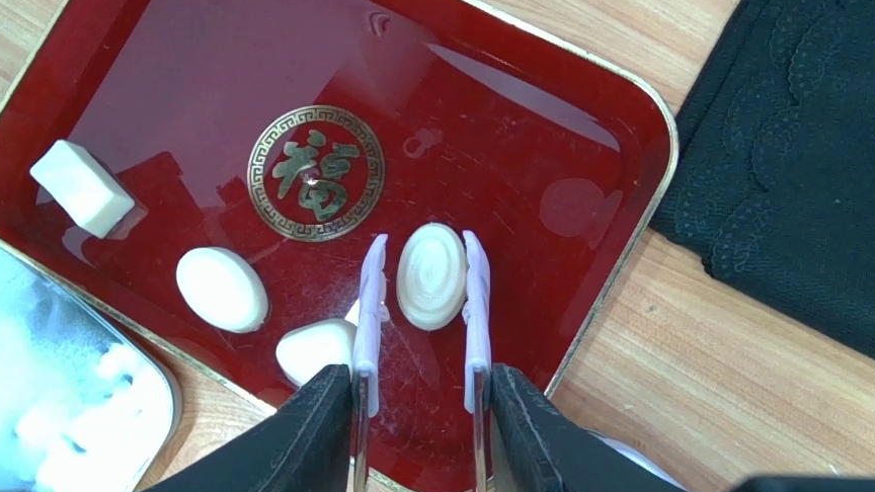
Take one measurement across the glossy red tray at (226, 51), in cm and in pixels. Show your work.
Real size ≈ 23.8 cm
Edges: (61, 11), (586, 322)
Size in pixels = sqrt((586 - 61)^2 + (322 - 11)^2) = 610 px
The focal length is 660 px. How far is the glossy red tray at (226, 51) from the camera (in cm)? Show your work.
Depth = focal length * real size / size in pixels = 660 * 23.8 / 610 = 25.8 cm
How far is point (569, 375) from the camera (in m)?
0.241
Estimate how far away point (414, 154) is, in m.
0.254
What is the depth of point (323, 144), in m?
0.258
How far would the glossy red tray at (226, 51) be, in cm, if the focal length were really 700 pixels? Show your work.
Depth = focal length * real size / size in pixels = 700 * 23.8 / 610 = 27.3 cm
